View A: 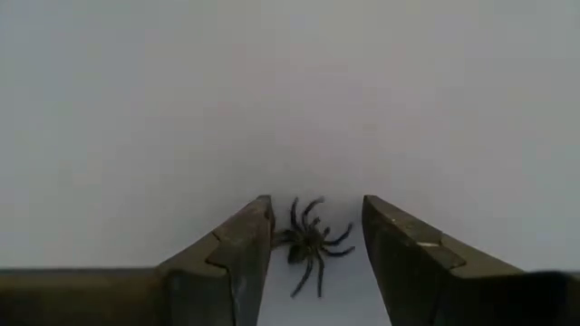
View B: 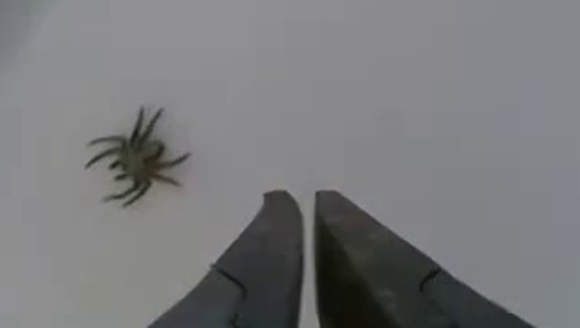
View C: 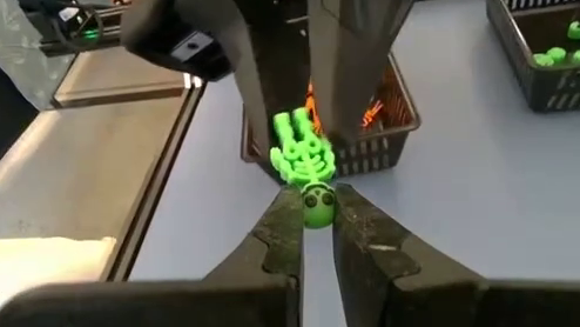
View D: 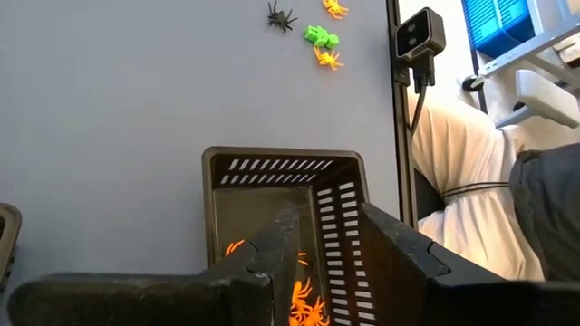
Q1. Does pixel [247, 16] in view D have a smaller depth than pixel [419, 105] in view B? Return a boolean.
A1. False

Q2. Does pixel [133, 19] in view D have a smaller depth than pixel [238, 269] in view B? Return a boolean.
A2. False

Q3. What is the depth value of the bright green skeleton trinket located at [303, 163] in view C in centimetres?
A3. 11.8 centimeters.

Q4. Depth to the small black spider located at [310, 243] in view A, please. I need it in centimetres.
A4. 10.2 centimeters.

